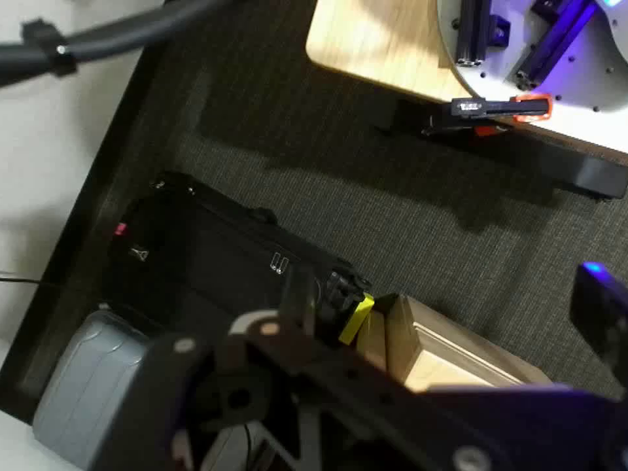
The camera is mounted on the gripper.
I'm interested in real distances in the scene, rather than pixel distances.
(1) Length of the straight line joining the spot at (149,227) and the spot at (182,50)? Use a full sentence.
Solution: As the crow flies, the spot at (149,227) to the spot at (182,50) is 20.2 inches.
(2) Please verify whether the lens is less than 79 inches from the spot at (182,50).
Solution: Yes
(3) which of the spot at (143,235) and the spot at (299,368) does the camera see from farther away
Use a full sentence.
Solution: Between the spot at (299,368) and the spot at (143,235), the one that lies farther from the camera is the spot at (143,235).
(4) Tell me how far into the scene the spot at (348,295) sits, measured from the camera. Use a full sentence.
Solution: The distance from the camera to the spot at (348,295) is 45.3 inches.
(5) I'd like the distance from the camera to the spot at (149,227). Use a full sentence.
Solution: The spot at (149,227) is at a depth of 45.0 inches.
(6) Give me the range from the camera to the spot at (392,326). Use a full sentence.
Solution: The spot at (392,326) sits 40.7 inches from the camera.
